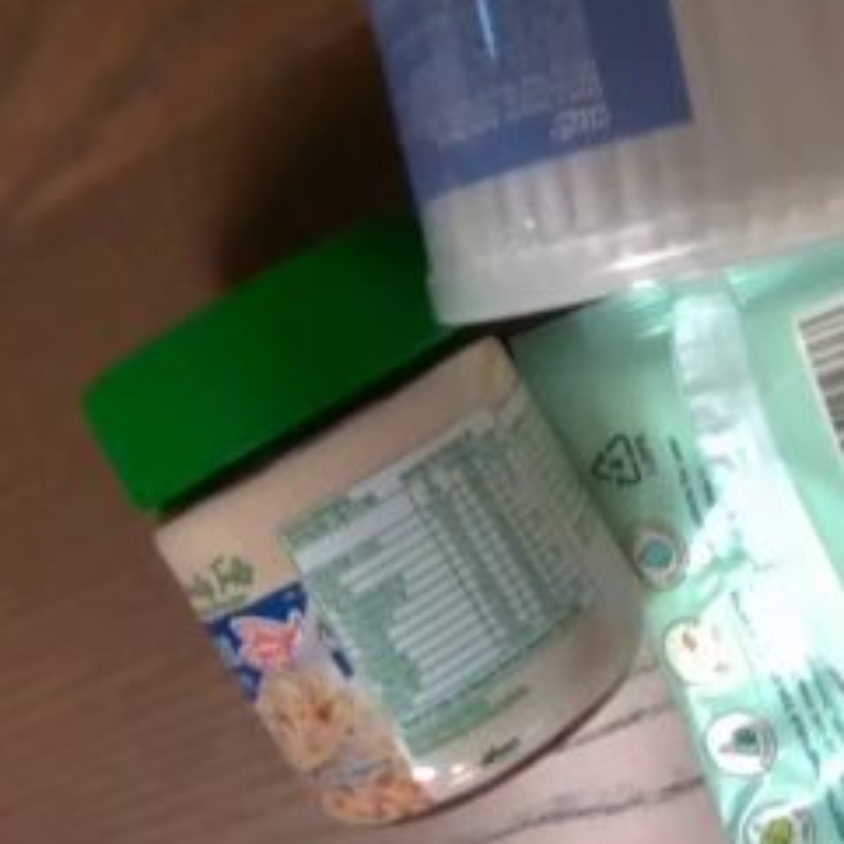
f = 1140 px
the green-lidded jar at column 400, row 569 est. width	61 mm
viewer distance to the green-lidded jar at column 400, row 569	165 mm
